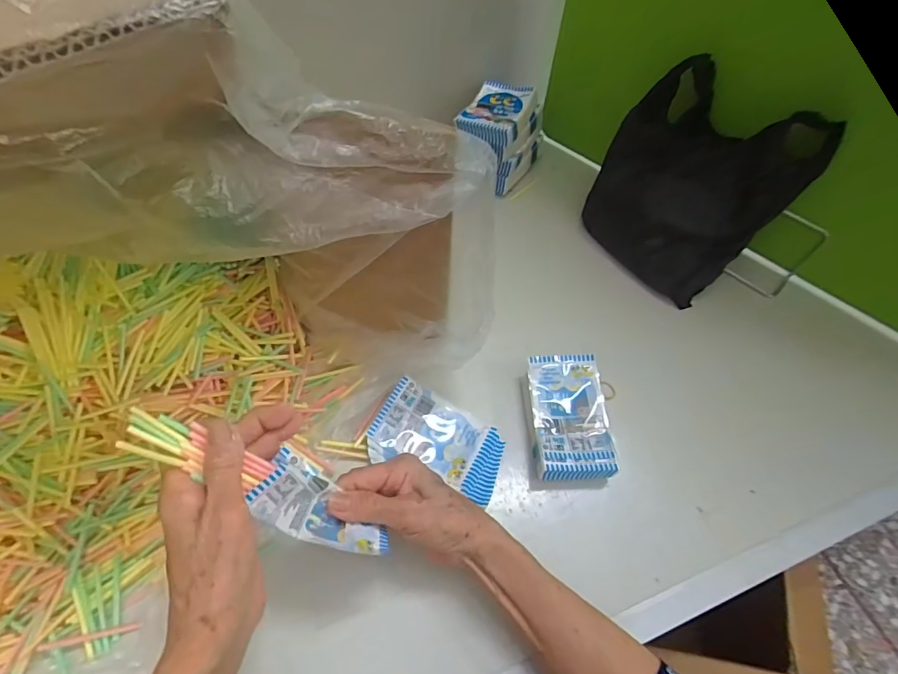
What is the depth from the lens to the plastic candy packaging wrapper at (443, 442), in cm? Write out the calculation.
Opposite edges: (374, 417), (500, 467)
Actual span across the view ≈ 12.6 cm
Span in pixels = √((500 - 374)² + (467 - 417)²) = 136 px
Focal length ≈ 480 px
Distance from the camera = focal length · actual span / span in pixels = 480 · 12.6 / 136 = 44.5 cm
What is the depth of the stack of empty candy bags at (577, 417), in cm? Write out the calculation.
Opposite edges: (565, 355), (577, 480)
Actual span across the view ≈ 12.0 cm
Span in pixels = √((577 - 565)² + (480 - 355)²) = 126 px
Distance from the camera = focal length · actual span / span in pixels = 480 · 12.0 / 126 = 45.7 cm
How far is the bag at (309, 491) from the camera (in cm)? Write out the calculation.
Opposite edges: (272, 460), (387, 552)
Actual span across the view ≈ 10.0 cm
Span in pixels = √((387 - 272)² + (552 - 460)²) = 147 px
Distance from the camera = focal length · actual span / span in pixels = 480 · 10.0 / 147 = 32.7 cm
